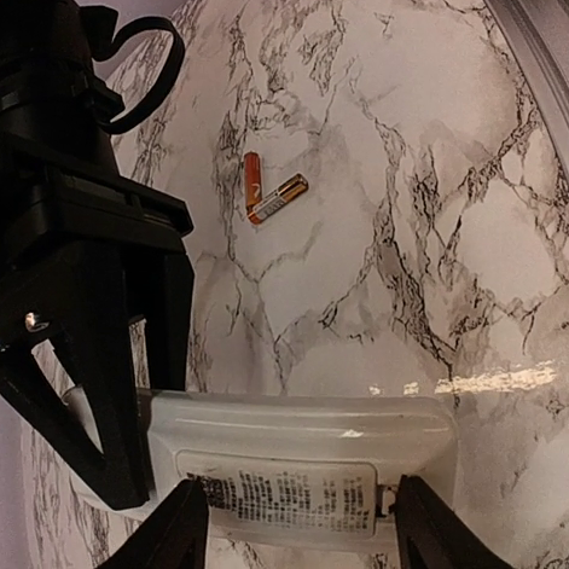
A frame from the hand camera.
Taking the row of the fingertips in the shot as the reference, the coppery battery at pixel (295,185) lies above it.
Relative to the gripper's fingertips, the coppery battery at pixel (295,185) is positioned 0 centimeters to the left, 5 centimeters up and 18 centimeters forward.
